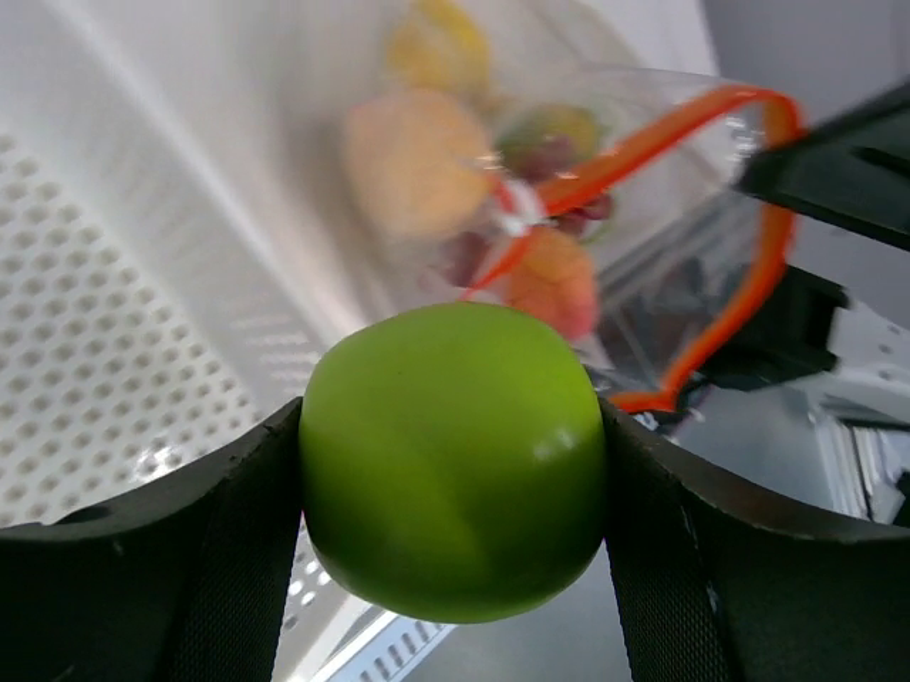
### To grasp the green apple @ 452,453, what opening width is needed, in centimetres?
Something like 6 centimetres.

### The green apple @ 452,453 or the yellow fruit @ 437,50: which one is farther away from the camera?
Looks like the yellow fruit.

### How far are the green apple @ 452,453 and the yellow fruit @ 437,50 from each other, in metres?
approx 0.32 metres

